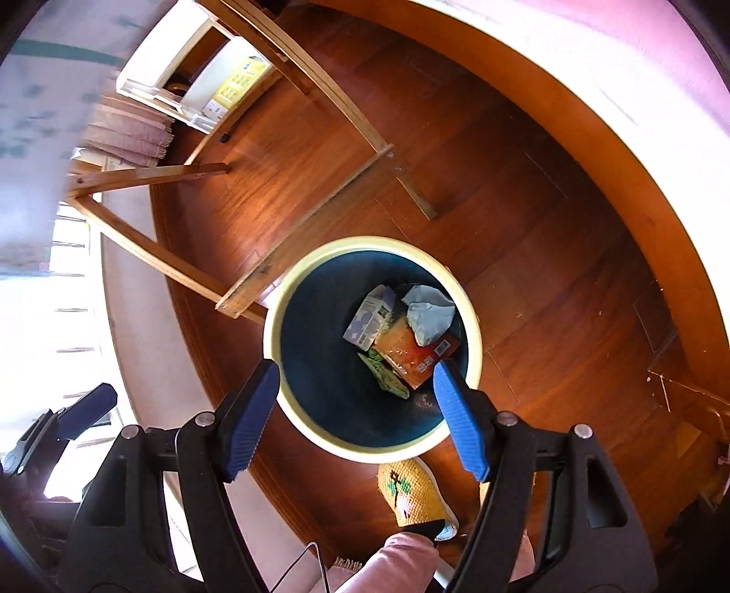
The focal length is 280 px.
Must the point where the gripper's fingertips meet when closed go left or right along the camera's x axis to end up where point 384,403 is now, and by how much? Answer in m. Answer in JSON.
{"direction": "right", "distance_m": 0.040}

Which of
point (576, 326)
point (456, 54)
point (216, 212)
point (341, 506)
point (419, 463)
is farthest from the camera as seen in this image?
point (216, 212)

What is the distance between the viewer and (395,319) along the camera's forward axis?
0.416 m

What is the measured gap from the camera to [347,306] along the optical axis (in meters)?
0.410

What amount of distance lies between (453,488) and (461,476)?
0.035 meters

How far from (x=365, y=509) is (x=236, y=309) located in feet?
1.847

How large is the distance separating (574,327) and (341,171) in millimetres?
574

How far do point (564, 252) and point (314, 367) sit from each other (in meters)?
0.463

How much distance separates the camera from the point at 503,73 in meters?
0.258

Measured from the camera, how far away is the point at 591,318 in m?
0.375

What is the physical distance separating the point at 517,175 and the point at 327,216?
364mm

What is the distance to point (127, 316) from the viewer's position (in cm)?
51.7

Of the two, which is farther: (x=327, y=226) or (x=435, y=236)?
(x=435, y=236)

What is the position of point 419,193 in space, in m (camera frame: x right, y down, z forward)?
(0.106, -0.157, 0.455)

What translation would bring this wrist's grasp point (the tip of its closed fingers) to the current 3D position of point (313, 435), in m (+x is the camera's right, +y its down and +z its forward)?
(-0.050, 0.133, 0.150)

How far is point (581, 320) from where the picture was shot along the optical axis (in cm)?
38.4

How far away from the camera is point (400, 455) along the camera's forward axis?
25.4 cm

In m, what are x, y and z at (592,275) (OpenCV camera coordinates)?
(0.427, -0.017, 0.377)

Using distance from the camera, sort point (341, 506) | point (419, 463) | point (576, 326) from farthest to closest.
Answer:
point (341, 506) > point (419, 463) > point (576, 326)

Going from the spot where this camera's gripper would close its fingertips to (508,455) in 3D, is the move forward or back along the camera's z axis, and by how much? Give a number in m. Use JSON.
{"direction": "back", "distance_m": 0.073}

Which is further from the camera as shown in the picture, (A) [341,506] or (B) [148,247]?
(A) [341,506]

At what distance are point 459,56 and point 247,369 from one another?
31.21 inches

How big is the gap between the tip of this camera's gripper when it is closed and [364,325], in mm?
293

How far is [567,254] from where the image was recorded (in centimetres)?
39.9

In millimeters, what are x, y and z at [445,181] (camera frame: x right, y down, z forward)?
(168, -198, 496)

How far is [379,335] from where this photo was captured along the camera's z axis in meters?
0.418

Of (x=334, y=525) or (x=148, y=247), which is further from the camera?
(x=334, y=525)
